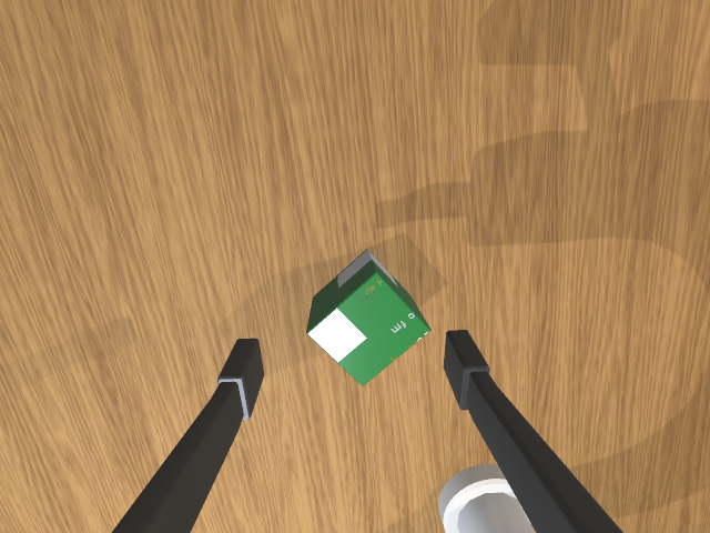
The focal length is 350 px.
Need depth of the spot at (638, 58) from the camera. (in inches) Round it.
about 10in
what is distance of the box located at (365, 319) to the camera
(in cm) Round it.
about 22cm
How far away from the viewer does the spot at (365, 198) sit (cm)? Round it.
about 27cm
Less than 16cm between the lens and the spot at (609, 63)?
no
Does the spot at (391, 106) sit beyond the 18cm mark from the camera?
yes
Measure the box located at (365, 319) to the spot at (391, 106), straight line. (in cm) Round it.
about 15cm
